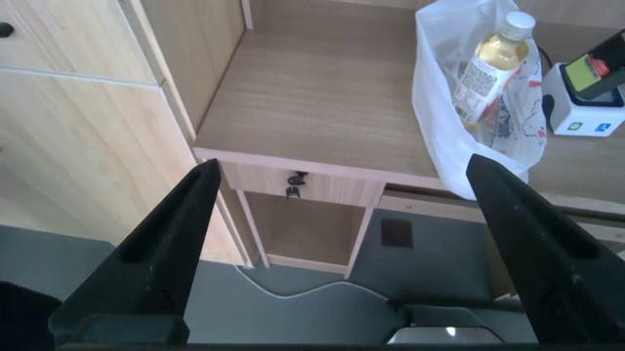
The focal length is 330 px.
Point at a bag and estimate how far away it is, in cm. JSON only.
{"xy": [456, 22], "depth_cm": 56.1}
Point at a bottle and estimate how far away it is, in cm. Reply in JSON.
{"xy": [502, 50], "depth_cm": 42.7}
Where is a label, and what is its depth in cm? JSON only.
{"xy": [484, 78], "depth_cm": 45.7}
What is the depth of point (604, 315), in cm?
6.8
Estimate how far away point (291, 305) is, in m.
1.05
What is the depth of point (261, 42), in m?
0.65
